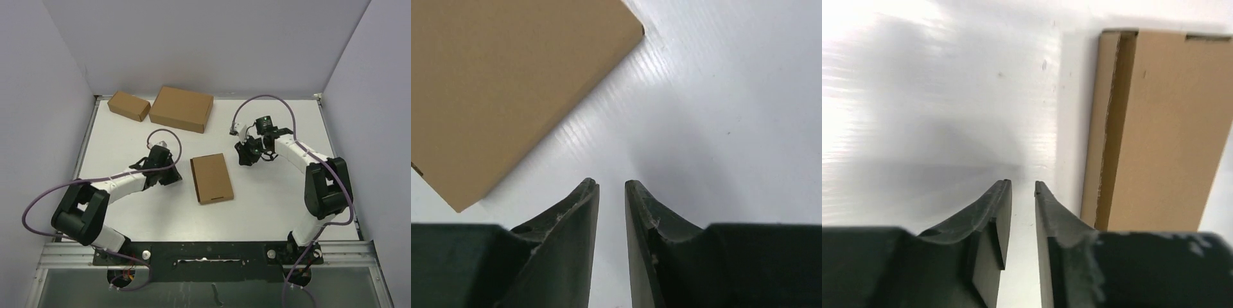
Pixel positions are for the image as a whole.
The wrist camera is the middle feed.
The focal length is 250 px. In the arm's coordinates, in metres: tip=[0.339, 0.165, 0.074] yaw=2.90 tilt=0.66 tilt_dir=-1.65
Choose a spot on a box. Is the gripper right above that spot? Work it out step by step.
Box: pixel (507, 83)
Where the gripper would land: (621, 158)
Gap right in the image ≈ -0.077 m
Gap up in the image ≈ 0.058 m
Image right, in the arm's axes = (cos(yaw), sin(yaw)) = (cos(2.90), sin(2.90)) = (-0.971, 0.239)
Image up, in the arm's axes = (-sin(yaw), cos(yaw)) = (-0.239, -0.971)
Move = gap right * image right + gap up * image up = -0.077 * (-0.971, 0.239) + 0.058 * (-0.239, -0.971) = (0.061, -0.075) m
New position = tip + move = (0.339, 0.165) + (0.061, -0.075) = (0.400, 0.090) m
Distance to move = sqrt(0.061^2 + (-0.075)^2) = 0.097 m
Lined up (within 0.02 m)? 0.097 >= 0.02, so no
